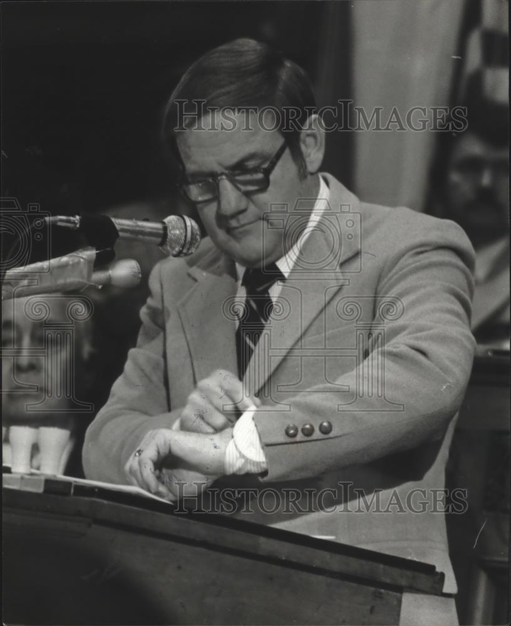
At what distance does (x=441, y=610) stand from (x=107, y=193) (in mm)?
1378

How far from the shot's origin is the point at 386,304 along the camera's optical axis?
14.0 ft

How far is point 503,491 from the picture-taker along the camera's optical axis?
438 centimetres

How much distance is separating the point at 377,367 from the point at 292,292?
39 centimetres

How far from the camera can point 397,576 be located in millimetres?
3781

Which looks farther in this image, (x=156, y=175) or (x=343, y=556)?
(x=156, y=175)

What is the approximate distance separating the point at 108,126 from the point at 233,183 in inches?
17.5

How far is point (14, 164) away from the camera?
15.3 ft

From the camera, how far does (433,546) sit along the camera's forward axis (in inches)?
168

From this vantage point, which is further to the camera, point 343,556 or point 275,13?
point 275,13

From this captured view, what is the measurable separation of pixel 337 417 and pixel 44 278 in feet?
2.55

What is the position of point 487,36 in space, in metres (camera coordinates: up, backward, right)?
(0.69, -4.50, 0.58)

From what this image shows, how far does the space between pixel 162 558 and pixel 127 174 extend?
115 centimetres

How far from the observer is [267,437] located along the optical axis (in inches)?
159

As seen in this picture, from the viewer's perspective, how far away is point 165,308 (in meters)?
4.55

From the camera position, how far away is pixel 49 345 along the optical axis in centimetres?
465

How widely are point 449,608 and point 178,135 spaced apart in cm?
134

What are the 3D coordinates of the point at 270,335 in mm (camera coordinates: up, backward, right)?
(-54, -4379, 36)

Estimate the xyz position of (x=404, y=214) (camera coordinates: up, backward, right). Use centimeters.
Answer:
(24, -443, 37)

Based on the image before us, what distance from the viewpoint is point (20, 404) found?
4.63m
